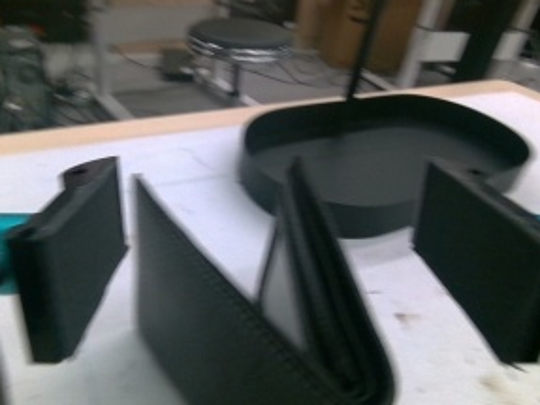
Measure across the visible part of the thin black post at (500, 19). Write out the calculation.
True span: about 10.1 cm
Edge pixels: (482, 11), (511, 24)
Apparent span = sqrt((511 - 482)^2 + (24 - 11)^2) = 32 px
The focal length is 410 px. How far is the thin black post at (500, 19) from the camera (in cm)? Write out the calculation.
Distance = focal length * true span / apparent span = 410 * 10.1 / 32 = 129.4 cm
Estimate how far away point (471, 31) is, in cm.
134.2
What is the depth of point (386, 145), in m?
0.42
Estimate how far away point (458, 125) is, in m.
0.45
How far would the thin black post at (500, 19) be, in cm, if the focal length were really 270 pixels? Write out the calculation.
Distance = focal length * true span / apparent span = 270 * 10.1 / 32 = 85.2 cm
